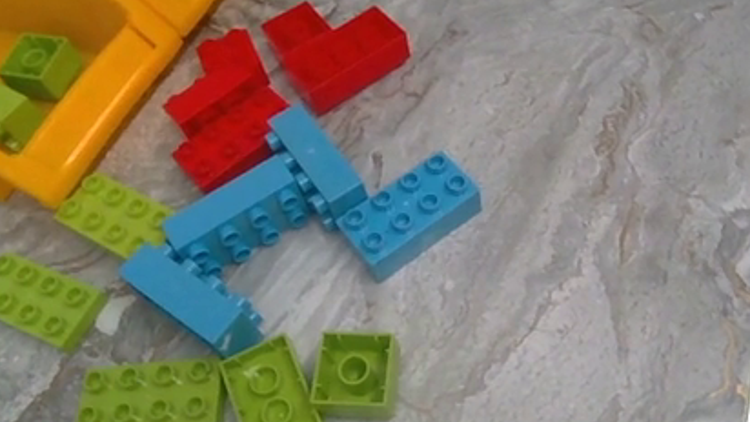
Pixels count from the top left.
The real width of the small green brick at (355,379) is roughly thirty-five millimetres.
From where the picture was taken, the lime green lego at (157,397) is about three hundred eleven millimetres away.
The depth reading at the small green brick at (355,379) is three hundred eight millimetres.
